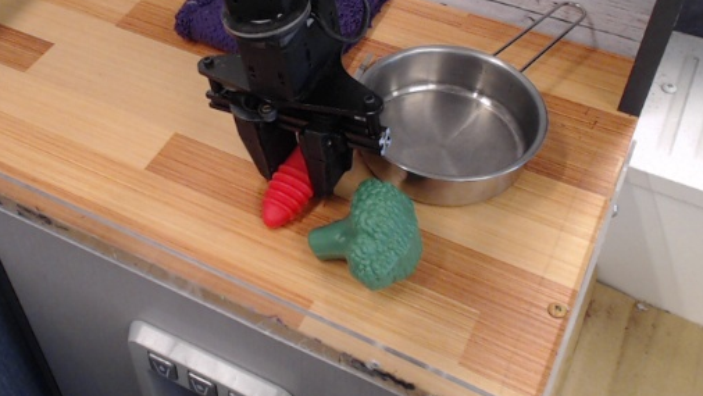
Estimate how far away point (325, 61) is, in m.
0.403
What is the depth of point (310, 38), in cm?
38.6
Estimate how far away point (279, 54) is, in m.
0.373
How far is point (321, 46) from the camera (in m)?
0.396
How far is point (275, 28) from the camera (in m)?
0.359
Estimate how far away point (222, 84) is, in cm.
43.4
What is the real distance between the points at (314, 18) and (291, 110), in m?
0.052
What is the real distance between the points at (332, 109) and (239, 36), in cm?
5.5
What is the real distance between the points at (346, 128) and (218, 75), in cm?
7.0
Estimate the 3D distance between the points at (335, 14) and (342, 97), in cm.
4.2
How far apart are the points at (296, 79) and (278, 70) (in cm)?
1.0
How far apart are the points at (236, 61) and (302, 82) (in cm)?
4.9
